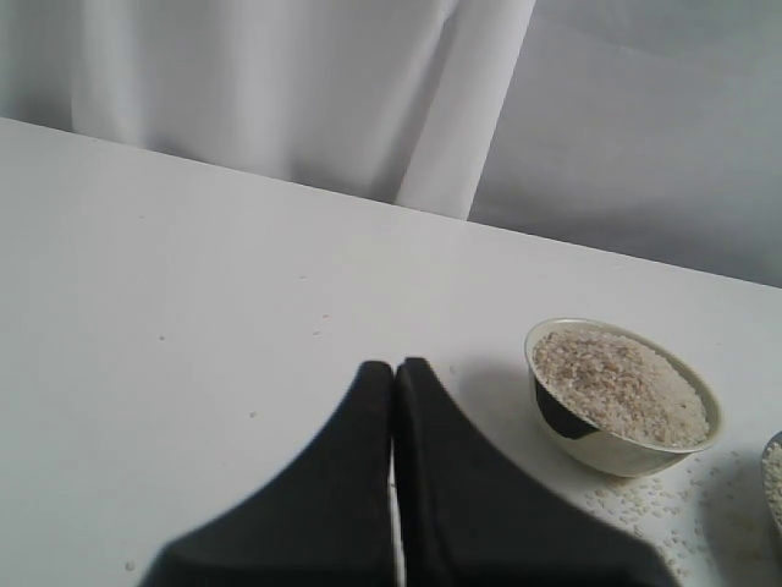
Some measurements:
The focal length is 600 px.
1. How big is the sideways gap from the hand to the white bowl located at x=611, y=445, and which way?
Just about 12 cm right.
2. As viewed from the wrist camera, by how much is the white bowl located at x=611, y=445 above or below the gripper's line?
14 cm down in the tool frame.
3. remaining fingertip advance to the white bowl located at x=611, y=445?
Looks like 18 cm.
